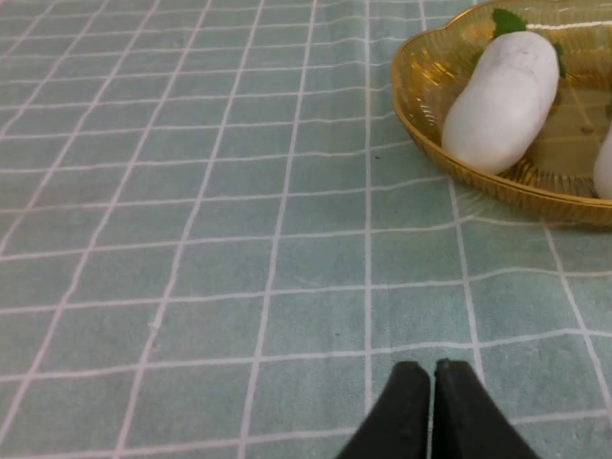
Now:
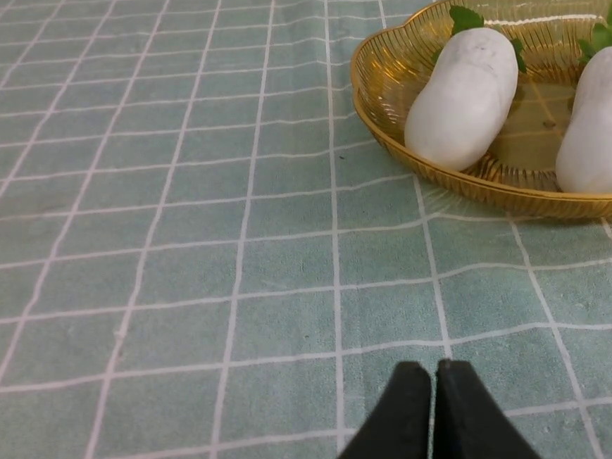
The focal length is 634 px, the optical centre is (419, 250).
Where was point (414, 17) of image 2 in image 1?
[456, 20]
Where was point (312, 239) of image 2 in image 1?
[345, 237]
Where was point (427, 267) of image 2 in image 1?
[458, 269]
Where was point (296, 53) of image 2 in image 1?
[335, 52]
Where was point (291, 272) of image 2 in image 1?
[324, 269]
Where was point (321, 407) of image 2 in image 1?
[349, 405]
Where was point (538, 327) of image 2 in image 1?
[569, 333]
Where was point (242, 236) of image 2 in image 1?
[277, 232]
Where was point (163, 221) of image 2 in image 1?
[200, 215]
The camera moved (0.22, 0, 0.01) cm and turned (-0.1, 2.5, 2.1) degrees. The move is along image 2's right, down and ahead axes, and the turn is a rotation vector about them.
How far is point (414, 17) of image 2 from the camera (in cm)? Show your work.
In image 1: (456, 20)
Lens distortion: small
Corrected for the turn = (456, 20) rotated by (0.1, -2.5, -2.1) degrees = (420, 18)
Disparity in x = 420 - 414 = 6 px, too small to triangulate
Depth ≈ 42.9 cm
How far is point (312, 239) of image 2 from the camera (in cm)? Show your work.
In image 1: (345, 237)
Lens distortion: small
Corrected for the turn = (345, 237) rotated by (0.1, -2.5, -2.1) degrees = (316, 239)
Disparity in x = 316 - 312 = 4 px, too small to triangulate
Depth ≈ 32.7 cm
